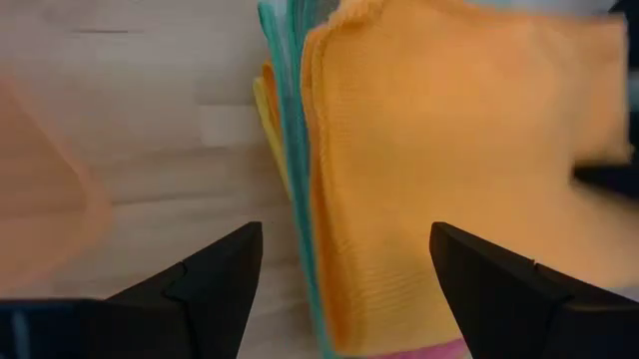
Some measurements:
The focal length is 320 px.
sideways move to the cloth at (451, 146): right by 45 mm
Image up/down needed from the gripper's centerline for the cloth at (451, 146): up
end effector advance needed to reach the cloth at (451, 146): 38 mm
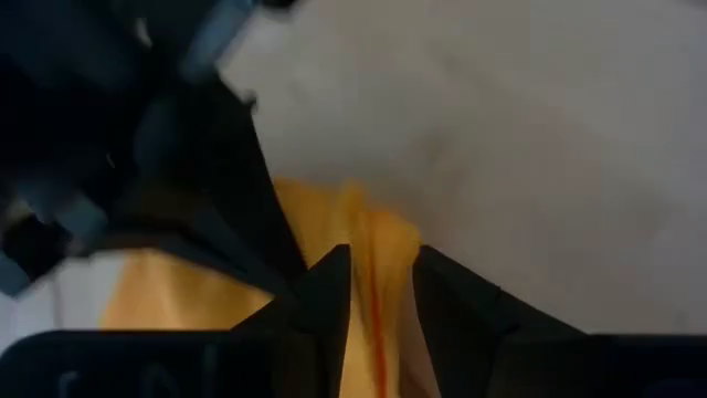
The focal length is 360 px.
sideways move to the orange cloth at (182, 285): left by 96 mm
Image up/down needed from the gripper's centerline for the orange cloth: down
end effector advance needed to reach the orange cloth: 54 mm
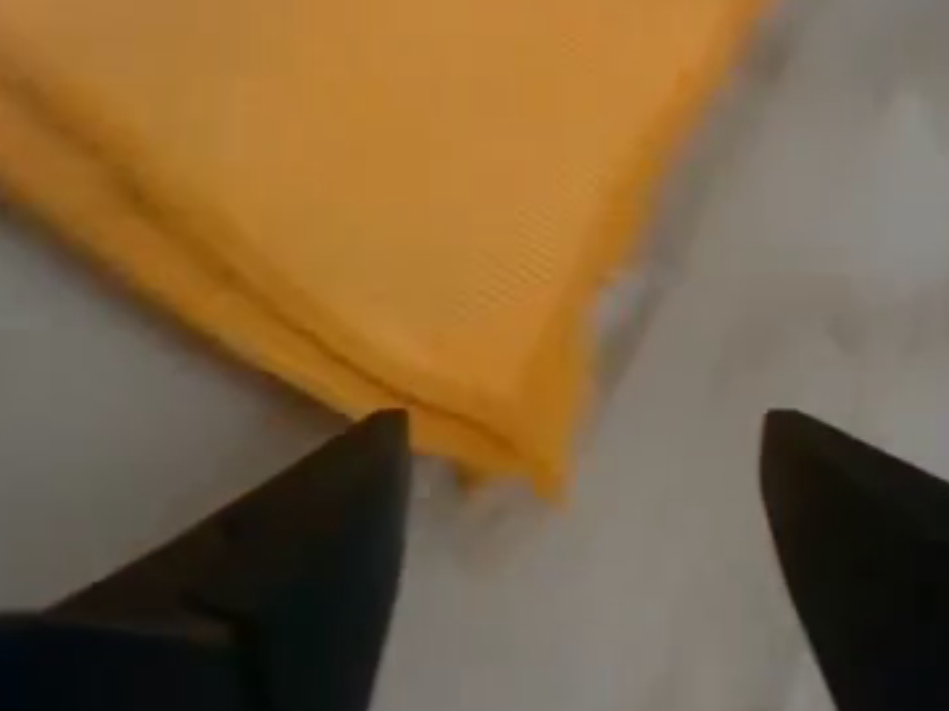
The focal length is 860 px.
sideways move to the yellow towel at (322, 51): left by 46 mm
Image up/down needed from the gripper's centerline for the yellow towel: up
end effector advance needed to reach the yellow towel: 61 mm
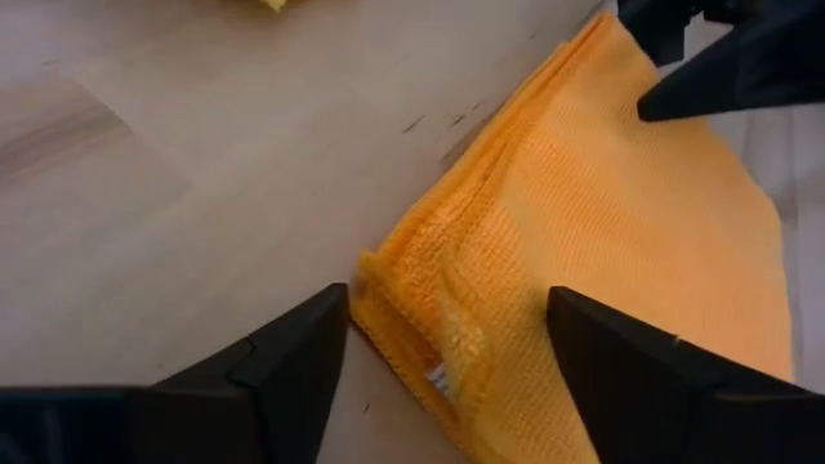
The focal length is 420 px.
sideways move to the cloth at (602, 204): right by 58 mm
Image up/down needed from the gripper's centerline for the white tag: down
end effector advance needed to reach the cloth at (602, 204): 51 mm
